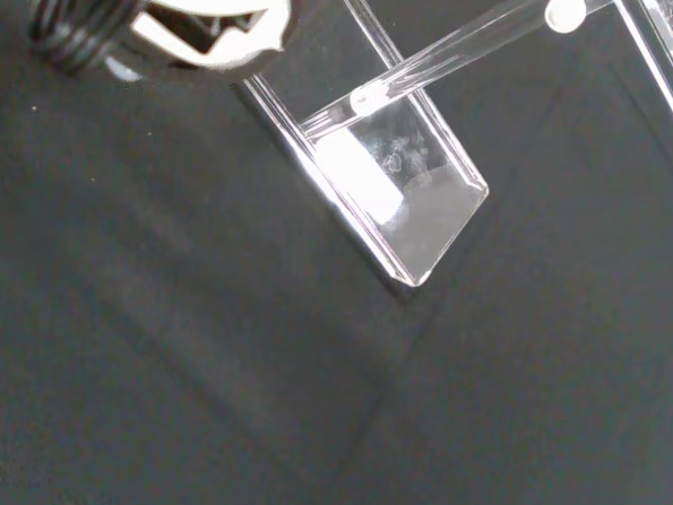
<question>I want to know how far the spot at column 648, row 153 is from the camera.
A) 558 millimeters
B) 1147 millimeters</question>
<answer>A</answer>
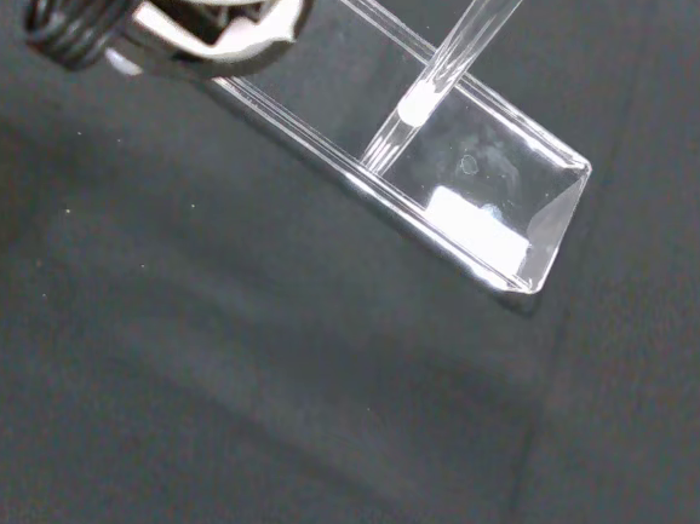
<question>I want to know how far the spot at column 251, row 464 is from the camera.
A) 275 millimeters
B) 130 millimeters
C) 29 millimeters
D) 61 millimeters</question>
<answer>A</answer>
